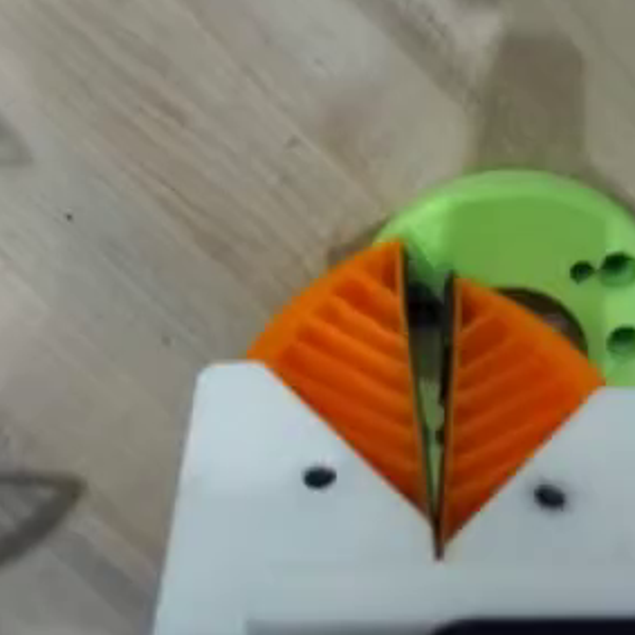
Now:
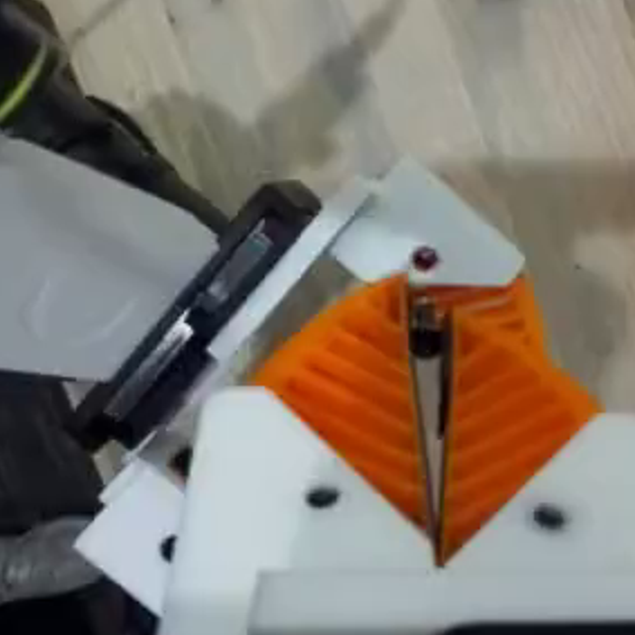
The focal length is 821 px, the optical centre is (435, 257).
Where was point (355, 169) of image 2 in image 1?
out of view
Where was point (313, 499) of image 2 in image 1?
on the gripper
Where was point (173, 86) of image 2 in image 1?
out of view
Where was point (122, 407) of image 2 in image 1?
out of view
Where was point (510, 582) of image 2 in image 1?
on the gripper
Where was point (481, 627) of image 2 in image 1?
on the gripper
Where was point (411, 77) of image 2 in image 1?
out of view
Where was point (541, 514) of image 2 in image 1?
on the gripper
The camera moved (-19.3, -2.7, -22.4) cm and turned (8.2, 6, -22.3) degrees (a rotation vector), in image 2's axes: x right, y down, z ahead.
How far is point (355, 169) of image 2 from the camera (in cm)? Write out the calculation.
In image 1: out of view, so can't triangulate
Depth by eye ≈ 43.9 cm
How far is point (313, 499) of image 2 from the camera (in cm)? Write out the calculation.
In image 1: it moves with the camera, so can't triangulate
Depth by eye ≈ 13.1 cm
